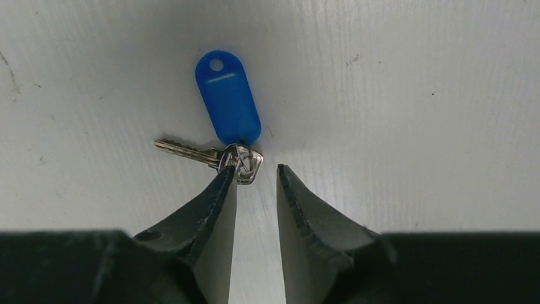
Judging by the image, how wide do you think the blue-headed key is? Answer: approx. 2.2 centimeters
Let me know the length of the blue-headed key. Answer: approx. 4.6 centimeters
